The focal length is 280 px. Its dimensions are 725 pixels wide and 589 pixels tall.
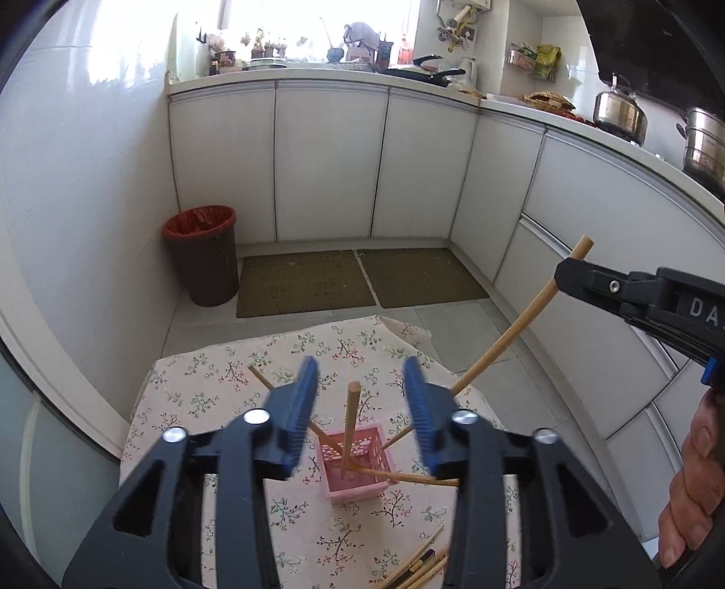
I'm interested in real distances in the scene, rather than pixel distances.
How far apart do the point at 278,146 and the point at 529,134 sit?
88.3 centimetres

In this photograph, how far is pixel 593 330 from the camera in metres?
0.589

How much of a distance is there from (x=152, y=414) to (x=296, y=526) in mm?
292

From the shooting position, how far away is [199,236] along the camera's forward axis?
715 millimetres

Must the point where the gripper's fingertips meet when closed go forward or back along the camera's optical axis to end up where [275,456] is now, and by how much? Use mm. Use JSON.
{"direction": "back", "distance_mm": 65}

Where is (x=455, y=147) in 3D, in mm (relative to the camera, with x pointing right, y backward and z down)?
(392, -1016, -628)

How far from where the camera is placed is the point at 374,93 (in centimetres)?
81.7

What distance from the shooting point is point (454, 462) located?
0.061m

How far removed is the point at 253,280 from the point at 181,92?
800mm

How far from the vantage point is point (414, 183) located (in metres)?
1.097

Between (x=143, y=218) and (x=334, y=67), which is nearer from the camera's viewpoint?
(x=143, y=218)

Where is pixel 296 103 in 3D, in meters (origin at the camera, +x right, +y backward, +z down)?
(-0.229, -0.781, -0.669)

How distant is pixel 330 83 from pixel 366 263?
765 millimetres

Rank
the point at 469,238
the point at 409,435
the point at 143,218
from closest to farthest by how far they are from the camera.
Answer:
the point at 409,435
the point at 143,218
the point at 469,238

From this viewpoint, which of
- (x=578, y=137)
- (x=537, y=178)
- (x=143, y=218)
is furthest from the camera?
(x=537, y=178)

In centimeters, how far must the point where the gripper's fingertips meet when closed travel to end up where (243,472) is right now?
8.2

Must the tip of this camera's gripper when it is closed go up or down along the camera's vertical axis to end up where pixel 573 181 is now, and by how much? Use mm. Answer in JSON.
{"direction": "up", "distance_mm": 368}

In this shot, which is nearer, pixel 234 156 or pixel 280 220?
pixel 234 156

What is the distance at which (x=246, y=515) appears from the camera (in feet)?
0.139

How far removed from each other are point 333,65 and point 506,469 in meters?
1.640

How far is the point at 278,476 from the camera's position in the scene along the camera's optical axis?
64 mm

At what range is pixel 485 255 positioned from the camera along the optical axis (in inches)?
42.12

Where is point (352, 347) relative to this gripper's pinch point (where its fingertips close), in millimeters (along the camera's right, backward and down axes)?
(-18, -367, 57)

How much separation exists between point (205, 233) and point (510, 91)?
1590mm

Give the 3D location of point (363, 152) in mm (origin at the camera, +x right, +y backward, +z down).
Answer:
(2, -963, -545)

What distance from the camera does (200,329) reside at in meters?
0.827
